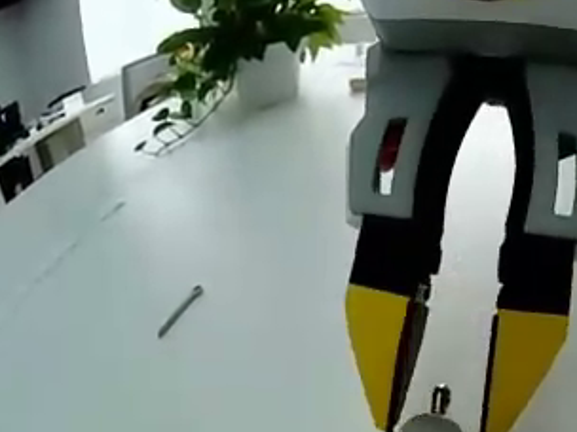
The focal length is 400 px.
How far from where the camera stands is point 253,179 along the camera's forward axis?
471 mm

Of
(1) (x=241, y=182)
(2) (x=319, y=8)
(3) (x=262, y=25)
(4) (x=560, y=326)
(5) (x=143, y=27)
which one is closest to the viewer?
(4) (x=560, y=326)

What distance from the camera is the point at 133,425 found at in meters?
0.205

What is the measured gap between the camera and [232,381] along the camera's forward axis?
0.217 metres

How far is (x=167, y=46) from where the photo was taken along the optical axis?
0.753m

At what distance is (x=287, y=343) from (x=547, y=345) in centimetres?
16.6

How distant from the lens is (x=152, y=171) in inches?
24.23

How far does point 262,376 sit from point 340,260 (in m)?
0.110

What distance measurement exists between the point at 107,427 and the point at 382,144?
224mm

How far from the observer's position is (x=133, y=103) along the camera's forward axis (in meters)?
1.893

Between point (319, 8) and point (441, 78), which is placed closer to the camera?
point (441, 78)

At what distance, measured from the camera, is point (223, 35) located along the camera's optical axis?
73.0cm

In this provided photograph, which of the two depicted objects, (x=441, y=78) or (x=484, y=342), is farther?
(x=484, y=342)

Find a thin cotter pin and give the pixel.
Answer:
(439,402)

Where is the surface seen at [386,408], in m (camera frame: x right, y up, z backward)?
(0.028, -0.059, -0.111)

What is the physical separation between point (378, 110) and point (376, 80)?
11 mm

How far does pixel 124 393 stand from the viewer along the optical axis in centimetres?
23.0

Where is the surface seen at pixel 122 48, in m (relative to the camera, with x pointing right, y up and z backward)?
(-1.694, 1.577, -3.370)
